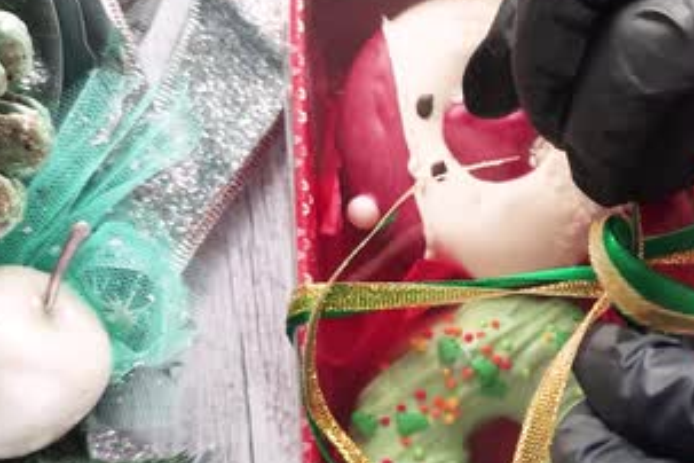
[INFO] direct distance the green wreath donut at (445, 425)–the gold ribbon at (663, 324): 2.8in
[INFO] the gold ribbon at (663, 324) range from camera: 22.3in
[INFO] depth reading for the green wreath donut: 23.4in
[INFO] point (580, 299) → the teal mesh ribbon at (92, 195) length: 5.3in
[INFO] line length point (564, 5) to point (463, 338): 4.4in
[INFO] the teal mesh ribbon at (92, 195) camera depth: 22.5in
